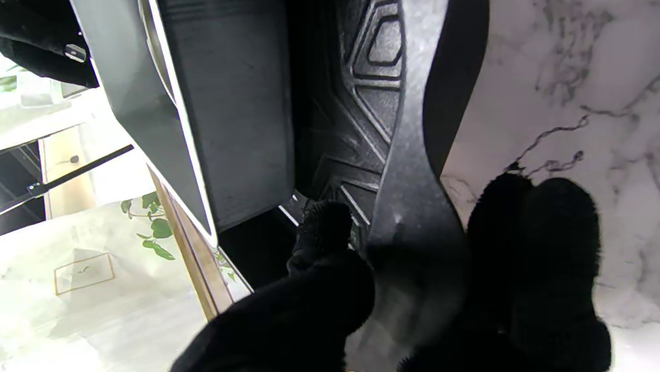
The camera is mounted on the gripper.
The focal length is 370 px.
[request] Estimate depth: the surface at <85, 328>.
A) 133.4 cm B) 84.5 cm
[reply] B) 84.5 cm
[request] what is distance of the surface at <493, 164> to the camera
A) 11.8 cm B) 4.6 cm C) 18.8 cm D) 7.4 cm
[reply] C) 18.8 cm
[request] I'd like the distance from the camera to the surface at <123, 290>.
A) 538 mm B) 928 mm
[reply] B) 928 mm
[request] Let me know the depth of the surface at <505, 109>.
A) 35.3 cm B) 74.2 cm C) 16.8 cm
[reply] C) 16.8 cm
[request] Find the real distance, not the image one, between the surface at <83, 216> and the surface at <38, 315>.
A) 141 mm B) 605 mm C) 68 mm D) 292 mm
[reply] D) 292 mm
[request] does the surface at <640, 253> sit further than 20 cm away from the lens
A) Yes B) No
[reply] B) No
